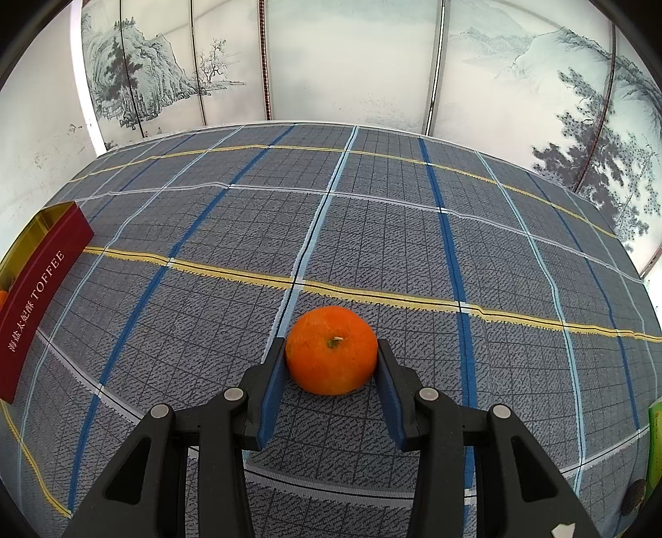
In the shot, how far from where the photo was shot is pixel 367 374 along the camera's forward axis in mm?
99

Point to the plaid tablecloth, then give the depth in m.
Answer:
(372, 215), 0.200 m

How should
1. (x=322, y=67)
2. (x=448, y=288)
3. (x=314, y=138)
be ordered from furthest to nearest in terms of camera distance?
(x=322, y=67) → (x=314, y=138) → (x=448, y=288)

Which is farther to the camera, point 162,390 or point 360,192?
point 360,192

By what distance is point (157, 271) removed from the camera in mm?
162

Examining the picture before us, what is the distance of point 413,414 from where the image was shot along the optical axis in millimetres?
70

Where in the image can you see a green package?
(656, 439)

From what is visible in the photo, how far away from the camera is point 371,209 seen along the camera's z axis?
0.206 metres

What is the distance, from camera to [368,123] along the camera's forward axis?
0.638 metres

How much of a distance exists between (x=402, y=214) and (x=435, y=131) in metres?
0.590

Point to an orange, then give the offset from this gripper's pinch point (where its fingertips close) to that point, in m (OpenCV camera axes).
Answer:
(331, 350), offset (0.000, -0.010, -0.033)

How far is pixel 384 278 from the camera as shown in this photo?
15.8cm

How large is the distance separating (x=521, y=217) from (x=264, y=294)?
0.890 ft

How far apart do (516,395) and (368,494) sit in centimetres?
9.6

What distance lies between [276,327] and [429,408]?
0.092 metres

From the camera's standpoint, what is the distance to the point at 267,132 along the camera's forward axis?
0.347 metres

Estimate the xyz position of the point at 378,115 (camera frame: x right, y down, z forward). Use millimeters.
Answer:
(144, -476, 610)

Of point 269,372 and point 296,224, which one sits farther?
point 296,224

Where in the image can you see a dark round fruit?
[633, 495]

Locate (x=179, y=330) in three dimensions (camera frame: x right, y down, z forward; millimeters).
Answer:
(-89, 30, 132)

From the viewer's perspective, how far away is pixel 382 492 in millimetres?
81
